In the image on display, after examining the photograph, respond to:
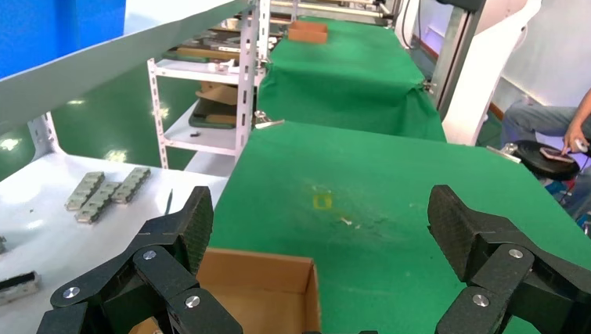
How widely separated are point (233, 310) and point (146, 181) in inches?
18.18

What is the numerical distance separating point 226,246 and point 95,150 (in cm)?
171.9

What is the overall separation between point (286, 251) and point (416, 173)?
0.335 meters

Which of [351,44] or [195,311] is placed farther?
[351,44]

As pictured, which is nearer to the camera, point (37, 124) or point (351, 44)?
point (37, 124)

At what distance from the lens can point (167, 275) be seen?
97mm

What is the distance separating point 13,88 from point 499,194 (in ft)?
2.294

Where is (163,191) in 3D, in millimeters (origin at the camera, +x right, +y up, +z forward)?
(-275, -51, 711)

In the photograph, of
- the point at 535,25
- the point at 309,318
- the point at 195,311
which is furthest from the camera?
the point at 535,25

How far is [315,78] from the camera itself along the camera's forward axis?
47.71 inches

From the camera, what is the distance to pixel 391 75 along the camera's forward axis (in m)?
1.247

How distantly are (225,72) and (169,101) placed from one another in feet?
3.648

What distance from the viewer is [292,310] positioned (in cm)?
38.1

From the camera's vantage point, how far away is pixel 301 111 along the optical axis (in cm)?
124.7

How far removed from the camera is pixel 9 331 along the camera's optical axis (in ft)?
1.445

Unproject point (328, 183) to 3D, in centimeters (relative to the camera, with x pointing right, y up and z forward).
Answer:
(5.8, -2.9, 60.4)

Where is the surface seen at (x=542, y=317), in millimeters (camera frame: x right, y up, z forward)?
(73, -45, 99)

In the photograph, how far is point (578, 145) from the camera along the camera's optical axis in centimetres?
163.3

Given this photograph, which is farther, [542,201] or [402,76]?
[402,76]

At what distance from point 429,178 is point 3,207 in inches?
31.67

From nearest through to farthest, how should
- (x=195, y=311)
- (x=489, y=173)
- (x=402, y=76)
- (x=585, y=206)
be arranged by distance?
(x=195, y=311) < (x=489, y=173) < (x=402, y=76) < (x=585, y=206)

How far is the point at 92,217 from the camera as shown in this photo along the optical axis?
615 millimetres

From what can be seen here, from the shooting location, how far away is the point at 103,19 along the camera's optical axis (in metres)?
0.210
